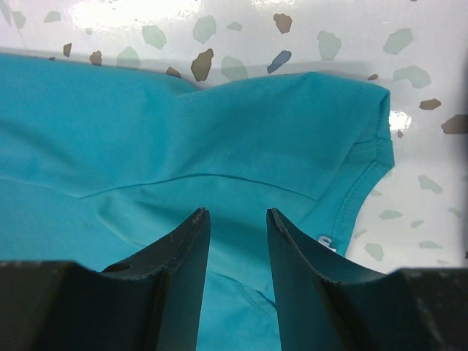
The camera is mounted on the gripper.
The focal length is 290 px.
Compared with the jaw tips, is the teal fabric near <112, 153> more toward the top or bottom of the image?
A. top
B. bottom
A

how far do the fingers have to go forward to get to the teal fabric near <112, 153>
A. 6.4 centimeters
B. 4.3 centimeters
A

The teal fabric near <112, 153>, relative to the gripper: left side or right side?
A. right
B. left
B

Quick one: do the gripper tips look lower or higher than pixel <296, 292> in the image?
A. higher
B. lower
A

